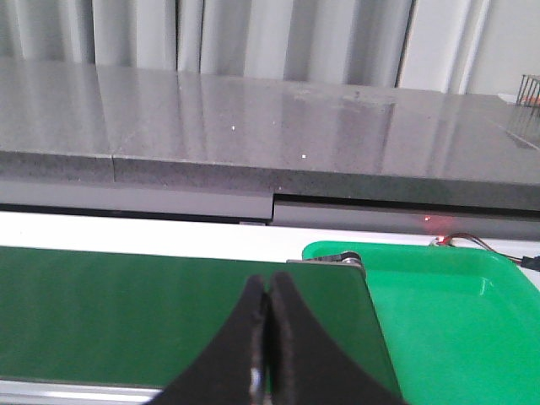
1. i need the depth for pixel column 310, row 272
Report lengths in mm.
402 millimeters
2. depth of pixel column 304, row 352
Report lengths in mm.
74 millimeters
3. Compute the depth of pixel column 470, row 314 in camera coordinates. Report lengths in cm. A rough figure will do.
47 centimeters
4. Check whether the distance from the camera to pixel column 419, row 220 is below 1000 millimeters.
Yes
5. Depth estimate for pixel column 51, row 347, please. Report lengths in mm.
303 millimeters
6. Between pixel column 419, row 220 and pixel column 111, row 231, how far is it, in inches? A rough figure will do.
17 inches
